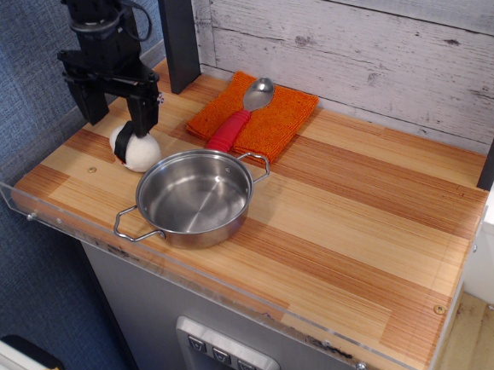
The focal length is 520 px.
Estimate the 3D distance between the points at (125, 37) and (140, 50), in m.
0.03
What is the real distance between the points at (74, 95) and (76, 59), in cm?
3.4
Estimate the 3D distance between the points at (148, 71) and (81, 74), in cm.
7.1
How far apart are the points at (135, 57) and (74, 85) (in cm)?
6.1
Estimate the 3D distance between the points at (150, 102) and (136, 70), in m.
0.03
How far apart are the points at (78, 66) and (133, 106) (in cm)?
5.9
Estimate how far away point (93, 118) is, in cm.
49.5
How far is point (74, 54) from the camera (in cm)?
46.3
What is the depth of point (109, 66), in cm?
43.5
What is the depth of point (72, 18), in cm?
40.8
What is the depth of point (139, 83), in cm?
45.1
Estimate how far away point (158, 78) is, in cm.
43.8
